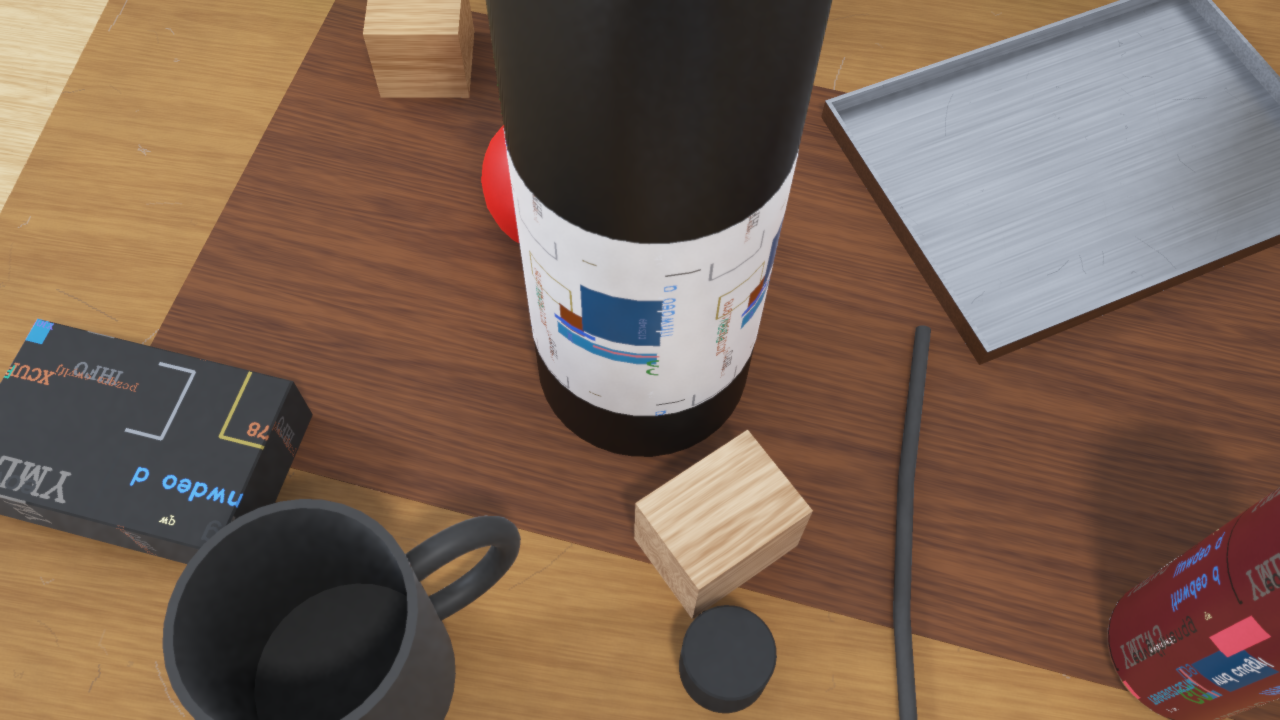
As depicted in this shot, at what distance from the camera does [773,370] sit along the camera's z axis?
1.542ft

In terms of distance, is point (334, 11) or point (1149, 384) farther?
point (334, 11)

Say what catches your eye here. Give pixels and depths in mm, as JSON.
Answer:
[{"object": "mug", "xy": [323, 616], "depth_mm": 416}]

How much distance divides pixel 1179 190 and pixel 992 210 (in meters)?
0.088

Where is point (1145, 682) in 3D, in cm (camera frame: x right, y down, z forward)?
(17.7, 11.3, 39.5)

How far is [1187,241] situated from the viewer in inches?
19.66

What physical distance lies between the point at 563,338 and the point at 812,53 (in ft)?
0.474

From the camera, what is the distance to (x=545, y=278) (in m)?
0.359

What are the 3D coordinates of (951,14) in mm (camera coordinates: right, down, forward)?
(156, -173, 564)

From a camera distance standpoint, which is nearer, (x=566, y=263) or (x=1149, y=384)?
(x=566, y=263)

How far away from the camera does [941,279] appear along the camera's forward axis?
0.478 m

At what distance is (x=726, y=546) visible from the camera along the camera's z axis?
0.393 meters

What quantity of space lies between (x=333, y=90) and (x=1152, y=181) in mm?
383

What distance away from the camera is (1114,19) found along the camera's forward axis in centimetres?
56.0

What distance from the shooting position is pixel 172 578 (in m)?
0.426

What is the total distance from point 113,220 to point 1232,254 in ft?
1.610

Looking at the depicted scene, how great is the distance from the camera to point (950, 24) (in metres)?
0.561
